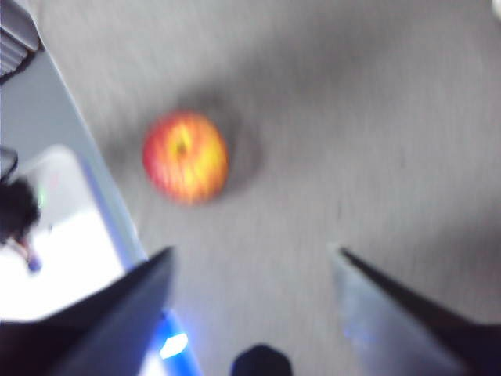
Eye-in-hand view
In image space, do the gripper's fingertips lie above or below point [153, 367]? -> Above
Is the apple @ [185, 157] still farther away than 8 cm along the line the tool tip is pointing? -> Yes
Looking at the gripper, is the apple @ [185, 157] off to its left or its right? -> Left
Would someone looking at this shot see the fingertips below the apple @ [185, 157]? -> Yes
